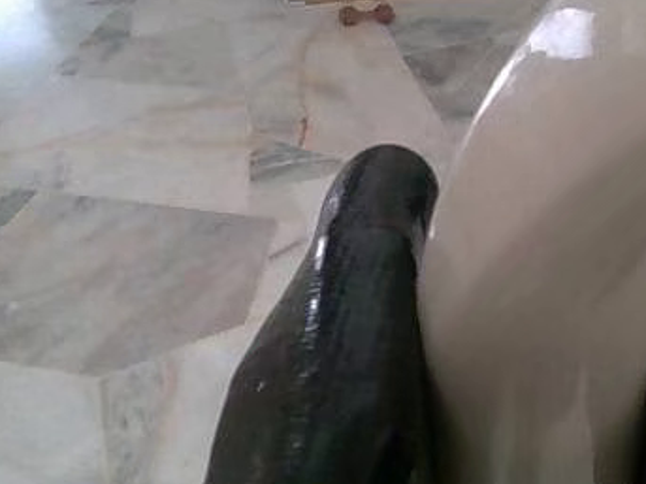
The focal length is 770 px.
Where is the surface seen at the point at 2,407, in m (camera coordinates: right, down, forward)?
(-0.374, 0.195, 0.971)

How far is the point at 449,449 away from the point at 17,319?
3.519ft

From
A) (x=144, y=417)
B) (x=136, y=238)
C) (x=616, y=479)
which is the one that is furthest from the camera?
(x=136, y=238)

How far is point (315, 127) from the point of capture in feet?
4.248

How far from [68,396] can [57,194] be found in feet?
1.254

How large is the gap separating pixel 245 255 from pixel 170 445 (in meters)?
0.296

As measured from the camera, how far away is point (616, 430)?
0.065 meters

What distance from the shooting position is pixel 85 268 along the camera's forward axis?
43.77 inches

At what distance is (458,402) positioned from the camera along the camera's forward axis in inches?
2.54

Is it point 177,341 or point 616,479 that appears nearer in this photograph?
point 616,479

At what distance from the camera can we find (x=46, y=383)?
986 mm

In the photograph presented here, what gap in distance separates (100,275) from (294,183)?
0.312m

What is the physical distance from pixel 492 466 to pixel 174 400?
3.005 ft

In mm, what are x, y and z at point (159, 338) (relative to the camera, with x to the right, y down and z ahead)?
(-204, 122, 1016)

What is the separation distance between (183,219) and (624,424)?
1124mm

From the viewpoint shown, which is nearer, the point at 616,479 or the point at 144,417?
the point at 616,479

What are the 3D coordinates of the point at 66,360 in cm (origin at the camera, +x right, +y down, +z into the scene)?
(-31.4, 14.6, 100.6)

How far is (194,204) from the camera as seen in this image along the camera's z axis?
118.6cm

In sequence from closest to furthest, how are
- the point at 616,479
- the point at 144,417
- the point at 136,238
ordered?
the point at 616,479, the point at 144,417, the point at 136,238

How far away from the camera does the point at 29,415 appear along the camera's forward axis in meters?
0.959

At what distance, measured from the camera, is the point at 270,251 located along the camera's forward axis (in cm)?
110.3

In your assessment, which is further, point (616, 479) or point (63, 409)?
point (63, 409)

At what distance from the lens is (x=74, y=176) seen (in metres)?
1.261
